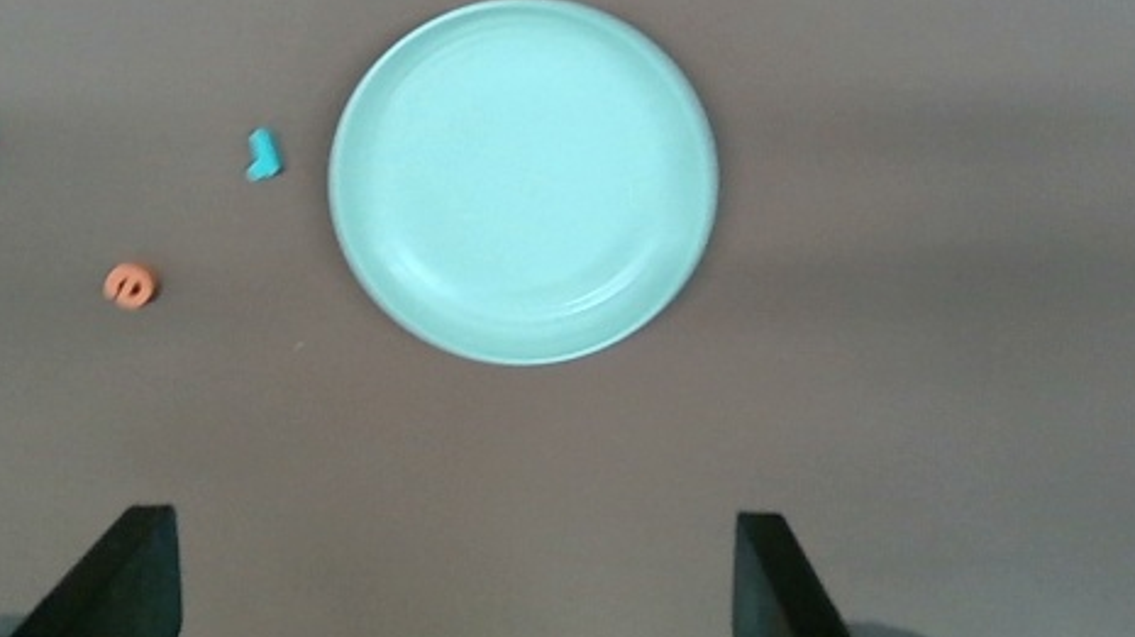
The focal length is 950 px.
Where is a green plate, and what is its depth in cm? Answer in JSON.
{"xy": [526, 181], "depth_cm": 51.2}
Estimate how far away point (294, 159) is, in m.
0.519
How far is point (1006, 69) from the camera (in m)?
0.489
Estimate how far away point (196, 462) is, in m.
0.578
